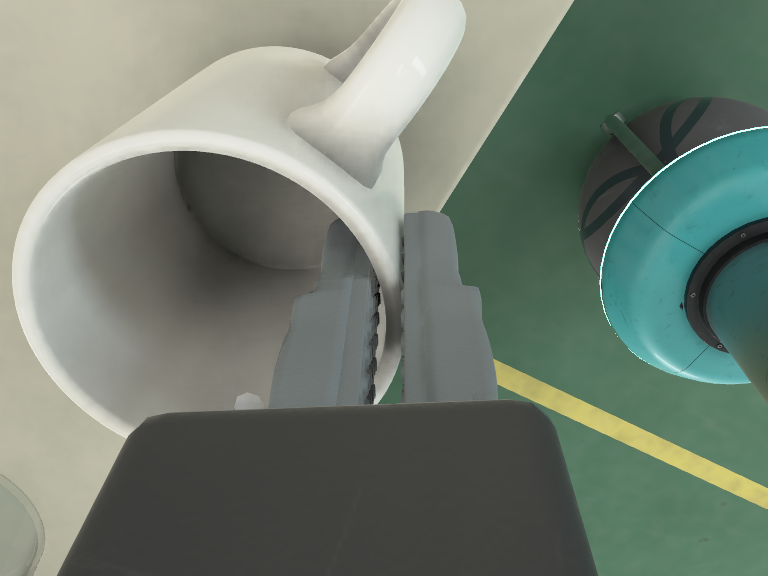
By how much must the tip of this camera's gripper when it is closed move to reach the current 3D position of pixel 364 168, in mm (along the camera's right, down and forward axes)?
(-6, -13, -31)

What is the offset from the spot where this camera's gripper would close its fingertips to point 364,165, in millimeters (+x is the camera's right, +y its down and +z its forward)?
(-6, -14, -32)

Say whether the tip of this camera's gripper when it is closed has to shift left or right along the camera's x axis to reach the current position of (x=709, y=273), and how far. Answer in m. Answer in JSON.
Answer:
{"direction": "right", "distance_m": 0.388}

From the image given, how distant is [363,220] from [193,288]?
94 millimetres

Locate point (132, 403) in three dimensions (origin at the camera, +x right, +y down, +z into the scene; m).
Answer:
(-0.059, 0.027, 0.163)

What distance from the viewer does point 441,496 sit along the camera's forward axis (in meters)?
0.042

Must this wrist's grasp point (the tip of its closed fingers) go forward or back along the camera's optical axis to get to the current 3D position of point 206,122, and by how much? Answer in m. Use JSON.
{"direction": "back", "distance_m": 0.040}

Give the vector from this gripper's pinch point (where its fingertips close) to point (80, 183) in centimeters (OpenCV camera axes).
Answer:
(-6.0, -1.0, -3.5)

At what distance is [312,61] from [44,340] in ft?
0.331

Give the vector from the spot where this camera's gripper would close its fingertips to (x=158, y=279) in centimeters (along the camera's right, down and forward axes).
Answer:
(-6.5, 0.8, 2.8)

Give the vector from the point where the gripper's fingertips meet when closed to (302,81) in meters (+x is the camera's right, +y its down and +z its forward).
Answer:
(-0.022, -0.040, 0.002)

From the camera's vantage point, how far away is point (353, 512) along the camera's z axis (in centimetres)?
4.2

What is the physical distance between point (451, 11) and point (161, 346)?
0.358 feet

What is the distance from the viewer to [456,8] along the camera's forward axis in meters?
0.139

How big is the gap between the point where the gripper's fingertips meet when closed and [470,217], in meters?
1.096

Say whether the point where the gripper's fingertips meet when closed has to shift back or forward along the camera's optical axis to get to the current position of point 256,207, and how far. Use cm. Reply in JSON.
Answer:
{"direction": "forward", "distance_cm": 5.7}

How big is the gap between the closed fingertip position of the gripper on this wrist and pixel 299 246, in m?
0.070

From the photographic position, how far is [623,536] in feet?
5.411

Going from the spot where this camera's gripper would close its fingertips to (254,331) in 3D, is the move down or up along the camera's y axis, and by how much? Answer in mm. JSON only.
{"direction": "down", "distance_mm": 23}

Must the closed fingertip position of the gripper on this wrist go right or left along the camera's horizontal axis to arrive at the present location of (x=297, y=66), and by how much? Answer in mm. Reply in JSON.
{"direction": "left", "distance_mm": 24}
